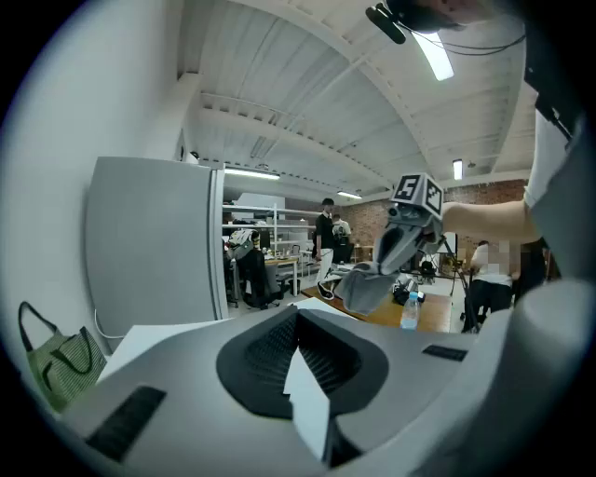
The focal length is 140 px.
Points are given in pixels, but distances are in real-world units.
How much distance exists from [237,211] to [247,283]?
281.0 centimetres

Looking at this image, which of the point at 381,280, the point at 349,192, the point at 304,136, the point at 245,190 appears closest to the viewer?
the point at 381,280

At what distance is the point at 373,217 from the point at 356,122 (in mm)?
4924

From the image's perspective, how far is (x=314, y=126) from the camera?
8.222 feet

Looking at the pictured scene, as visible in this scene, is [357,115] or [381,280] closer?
[381,280]

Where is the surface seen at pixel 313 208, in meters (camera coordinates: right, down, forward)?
(0.695, -1.356, 6.761)

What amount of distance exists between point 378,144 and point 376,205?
3.76 meters

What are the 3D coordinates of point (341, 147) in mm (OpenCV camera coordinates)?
(1101, -2310, 3238)

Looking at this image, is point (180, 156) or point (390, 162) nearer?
point (180, 156)

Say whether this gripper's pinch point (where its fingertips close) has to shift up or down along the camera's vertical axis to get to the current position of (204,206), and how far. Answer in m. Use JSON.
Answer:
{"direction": "up", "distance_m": 0.211}

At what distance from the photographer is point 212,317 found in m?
0.66

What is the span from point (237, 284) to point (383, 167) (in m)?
5.58

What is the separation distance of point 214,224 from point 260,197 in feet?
17.52

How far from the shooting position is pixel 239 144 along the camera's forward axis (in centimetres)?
306.4

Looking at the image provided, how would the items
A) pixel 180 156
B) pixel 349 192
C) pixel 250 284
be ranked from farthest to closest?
1. pixel 349 192
2. pixel 250 284
3. pixel 180 156

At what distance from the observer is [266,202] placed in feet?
19.02

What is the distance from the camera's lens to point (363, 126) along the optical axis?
233.7 cm

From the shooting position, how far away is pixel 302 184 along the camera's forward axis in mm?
5534

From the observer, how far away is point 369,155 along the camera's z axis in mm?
3434

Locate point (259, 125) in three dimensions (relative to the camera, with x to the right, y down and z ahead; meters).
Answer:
(-0.797, -2.220, 2.330)

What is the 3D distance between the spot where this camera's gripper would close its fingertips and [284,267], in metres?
4.62

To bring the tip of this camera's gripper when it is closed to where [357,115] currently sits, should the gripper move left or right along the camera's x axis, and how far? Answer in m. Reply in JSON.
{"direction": "right", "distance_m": 1.091}

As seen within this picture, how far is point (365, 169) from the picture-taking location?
13.766 ft

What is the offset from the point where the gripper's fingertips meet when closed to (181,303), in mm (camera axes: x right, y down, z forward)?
(-625, 300, 454)

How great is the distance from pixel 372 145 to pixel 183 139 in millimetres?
3907

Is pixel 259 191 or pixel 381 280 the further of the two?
pixel 259 191

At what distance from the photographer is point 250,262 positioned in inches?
77.20
